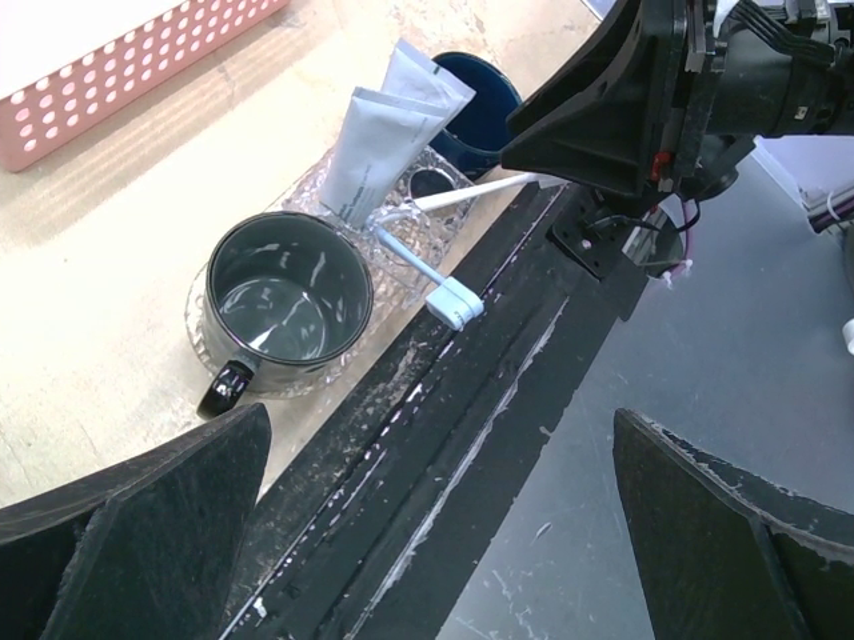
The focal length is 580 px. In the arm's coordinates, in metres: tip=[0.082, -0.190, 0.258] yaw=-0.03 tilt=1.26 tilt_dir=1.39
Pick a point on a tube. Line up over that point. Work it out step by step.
Tube: at (391, 126)
Spot straight below the gripper: (276, 498)
Offset right in the picture ≈ 0.009 m
Offset up in the picture ≈ 0.169 m
Picture right, in the arm's axes = (cos(yaw), sin(yaw)) = (cos(-0.03), sin(-0.03)) = (1.000, -0.030)
Picture up, in the arm's axes = (-sin(yaw), cos(yaw)) = (0.030, 1.000)
Move = offset right × picture right + offset up × picture up = 0.009 × (1.000, -0.030) + 0.169 × (0.030, 1.000) = (0.014, 0.169) m
New position = tip + move = (0.082, -0.190) + (0.014, 0.169) = (0.096, -0.021) m
Length of the move = √(0.014² + 0.169²) = 0.170 m
Lined up before the move (within 0.02 m)? 0.170 ≥ 0.02, so no
